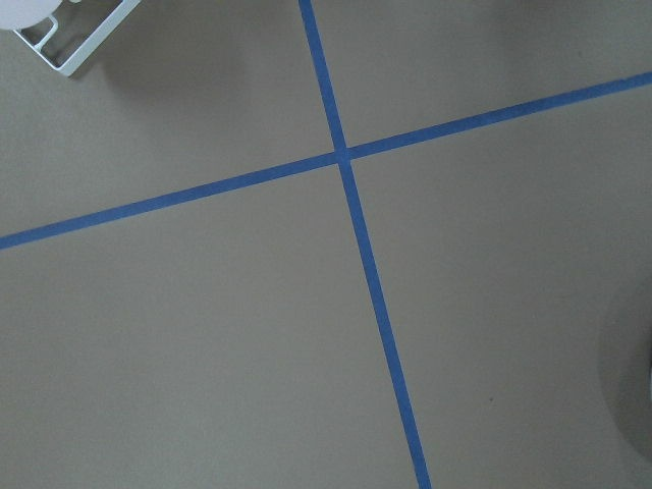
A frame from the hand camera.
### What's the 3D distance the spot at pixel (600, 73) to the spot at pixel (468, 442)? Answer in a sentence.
The direct distance between the spot at pixel (600, 73) and the spot at pixel (468, 442) works out to 31.2 cm.

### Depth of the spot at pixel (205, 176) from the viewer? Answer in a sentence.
Seen from the camera, the spot at pixel (205, 176) lies at a depth of 38.4 cm.

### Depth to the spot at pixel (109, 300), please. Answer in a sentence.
The distance from the camera to the spot at pixel (109, 300) is 38.6 cm.

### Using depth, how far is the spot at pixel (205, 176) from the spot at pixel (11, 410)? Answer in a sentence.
The spot at pixel (205, 176) and the spot at pixel (11, 410) are 25.0 cm apart.

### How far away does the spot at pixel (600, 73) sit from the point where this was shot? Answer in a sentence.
The camera sees the spot at pixel (600, 73) at a depth of 37.6 cm.

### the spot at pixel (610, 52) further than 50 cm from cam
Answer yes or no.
no

